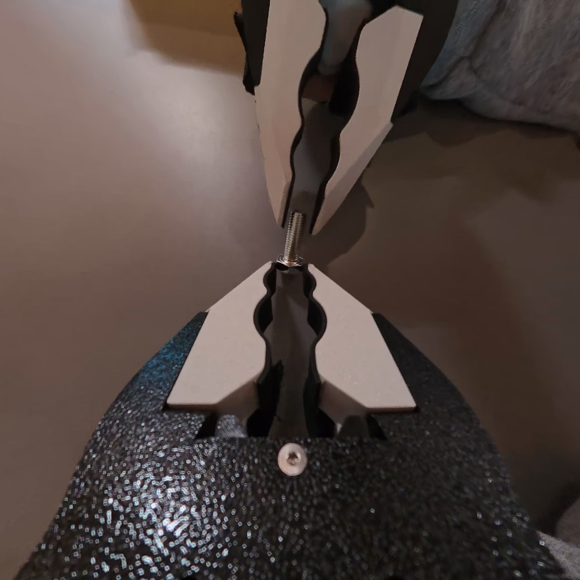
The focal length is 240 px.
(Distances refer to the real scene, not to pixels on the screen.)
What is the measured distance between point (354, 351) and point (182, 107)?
0.24 meters

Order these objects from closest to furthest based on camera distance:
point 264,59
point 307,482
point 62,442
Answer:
1. point 307,482
2. point 264,59
3. point 62,442

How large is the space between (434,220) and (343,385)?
6.17 inches

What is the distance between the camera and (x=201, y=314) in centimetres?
9.4

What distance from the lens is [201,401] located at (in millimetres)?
64

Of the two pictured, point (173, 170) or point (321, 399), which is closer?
point (321, 399)

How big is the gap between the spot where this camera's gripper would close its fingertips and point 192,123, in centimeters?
15.3

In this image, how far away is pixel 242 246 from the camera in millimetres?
167

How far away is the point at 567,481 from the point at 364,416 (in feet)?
0.51

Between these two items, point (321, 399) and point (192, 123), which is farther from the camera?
point (192, 123)

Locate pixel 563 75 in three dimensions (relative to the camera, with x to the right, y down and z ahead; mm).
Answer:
(194, -153, 173)

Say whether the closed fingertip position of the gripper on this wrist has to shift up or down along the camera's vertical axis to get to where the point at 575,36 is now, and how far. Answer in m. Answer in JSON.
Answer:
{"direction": "up", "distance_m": 0.153}

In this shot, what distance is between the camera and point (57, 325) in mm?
151

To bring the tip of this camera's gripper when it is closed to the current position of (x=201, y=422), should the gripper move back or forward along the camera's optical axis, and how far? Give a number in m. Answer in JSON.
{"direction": "back", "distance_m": 0.093}

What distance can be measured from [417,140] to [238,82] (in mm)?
160

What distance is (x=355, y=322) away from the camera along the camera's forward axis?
0.297ft

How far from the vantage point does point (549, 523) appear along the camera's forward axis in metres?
0.12

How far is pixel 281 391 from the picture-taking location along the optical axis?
0.14 metres

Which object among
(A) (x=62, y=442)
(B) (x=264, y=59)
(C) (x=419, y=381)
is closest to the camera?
(C) (x=419, y=381)

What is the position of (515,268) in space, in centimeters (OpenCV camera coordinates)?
(15.1, -1.4, 16.2)

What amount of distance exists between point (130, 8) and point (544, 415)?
0.48 metres

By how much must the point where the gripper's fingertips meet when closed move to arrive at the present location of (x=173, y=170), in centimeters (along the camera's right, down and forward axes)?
(-8.9, -7.6, 3.4)

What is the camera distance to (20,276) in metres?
0.16

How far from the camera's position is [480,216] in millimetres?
174

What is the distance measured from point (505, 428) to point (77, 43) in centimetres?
45.0

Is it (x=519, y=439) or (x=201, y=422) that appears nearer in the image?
(x=201, y=422)

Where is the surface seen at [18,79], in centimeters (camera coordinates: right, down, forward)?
(-23.7, -18.5, 21.3)
